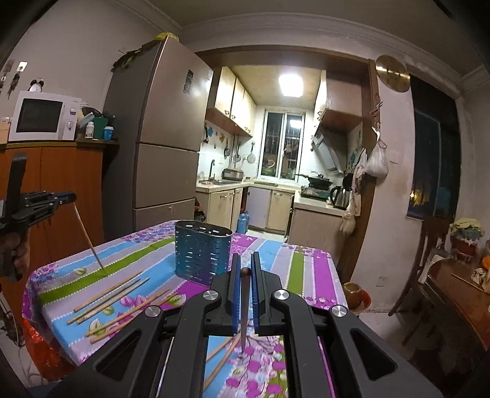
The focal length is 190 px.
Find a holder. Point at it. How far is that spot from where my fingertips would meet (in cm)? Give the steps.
Where the fingertips would meet: at (245, 260), depth ~ 12.9 cm
Holder: at (202, 251), depth ~ 41.8 cm
Ahead = object depth - fingertip depth = 41.8 - 12.9 = 28.9 cm
Right of the fingertips ~ -9.5 cm
Down from the fingertips ~ 6.2 cm
Distance = sqrt(ahead**2 + right**2 + down**2) = sqrt(28.9**2 + (-9.5)**2 + 6.2**2) = 31.0 cm
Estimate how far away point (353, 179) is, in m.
1.26
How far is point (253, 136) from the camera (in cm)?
341.0
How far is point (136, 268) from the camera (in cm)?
43.8
